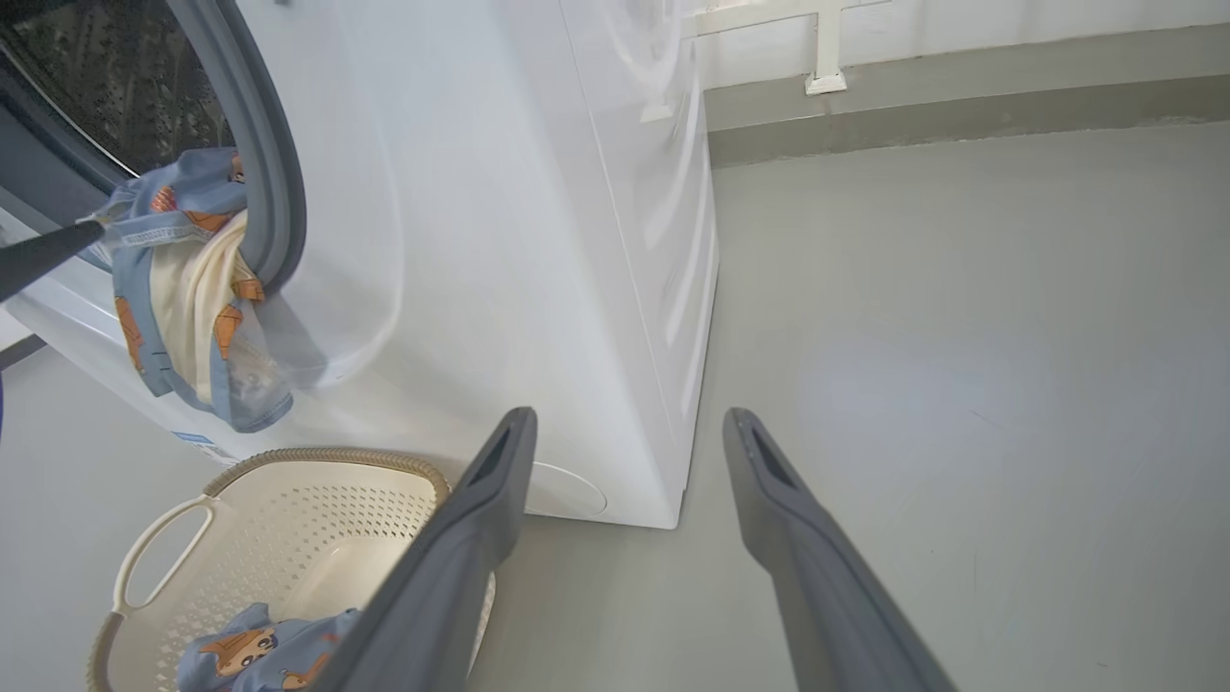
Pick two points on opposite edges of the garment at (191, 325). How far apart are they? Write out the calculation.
True span ~ 16.7 cm
Edge pixels: (157, 169), (210, 411)
Apparent span = sqrt((210 - 157)**2 + (411 - 169)**2) = 248 px
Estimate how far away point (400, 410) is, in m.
0.363
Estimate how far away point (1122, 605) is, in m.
0.317
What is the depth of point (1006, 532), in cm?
36.9
